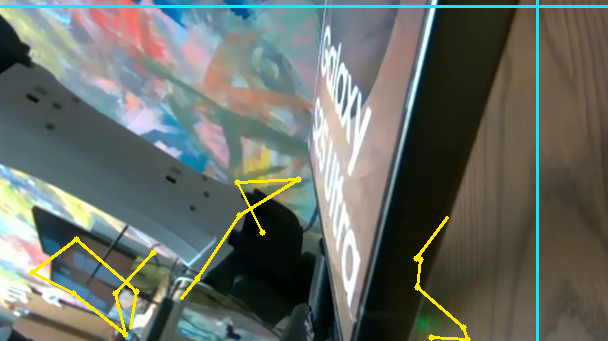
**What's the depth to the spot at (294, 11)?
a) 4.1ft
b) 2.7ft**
b

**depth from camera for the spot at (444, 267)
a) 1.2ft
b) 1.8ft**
a

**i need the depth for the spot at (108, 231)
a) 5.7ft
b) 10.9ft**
a

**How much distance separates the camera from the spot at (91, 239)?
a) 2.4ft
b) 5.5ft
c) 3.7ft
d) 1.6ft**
b

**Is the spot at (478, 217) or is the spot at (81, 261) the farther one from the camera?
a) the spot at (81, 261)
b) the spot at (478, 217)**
a

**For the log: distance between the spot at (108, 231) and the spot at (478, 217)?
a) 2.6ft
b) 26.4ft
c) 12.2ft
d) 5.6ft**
d

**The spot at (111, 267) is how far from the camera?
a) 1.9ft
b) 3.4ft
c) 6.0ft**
c

